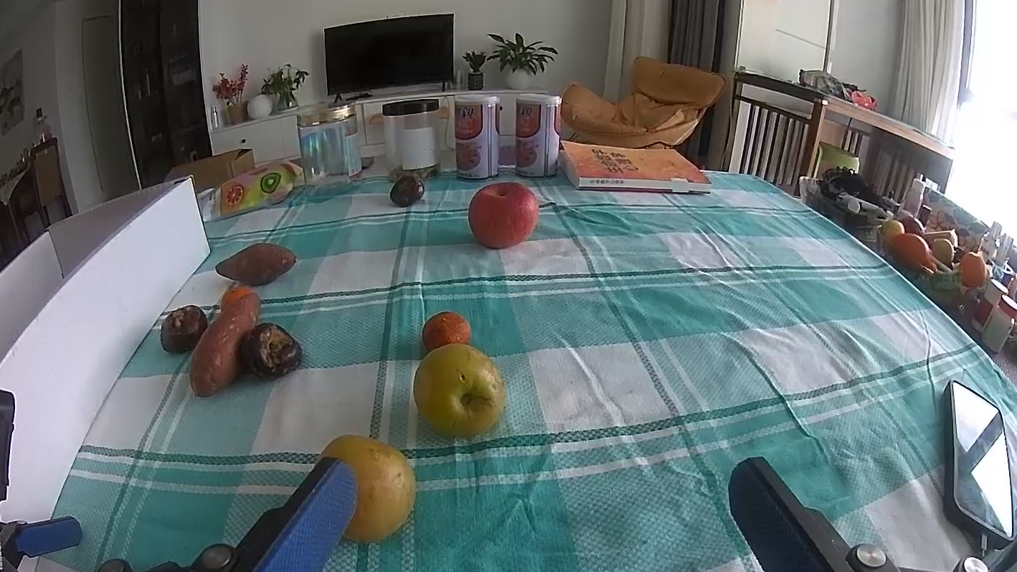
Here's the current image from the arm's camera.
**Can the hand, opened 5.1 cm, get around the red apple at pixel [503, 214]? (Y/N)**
N

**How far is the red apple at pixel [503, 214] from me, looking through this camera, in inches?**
15.6 in

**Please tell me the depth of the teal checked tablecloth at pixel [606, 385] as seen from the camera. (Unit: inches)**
10.8 in

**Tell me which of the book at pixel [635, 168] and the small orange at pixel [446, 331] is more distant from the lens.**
The book

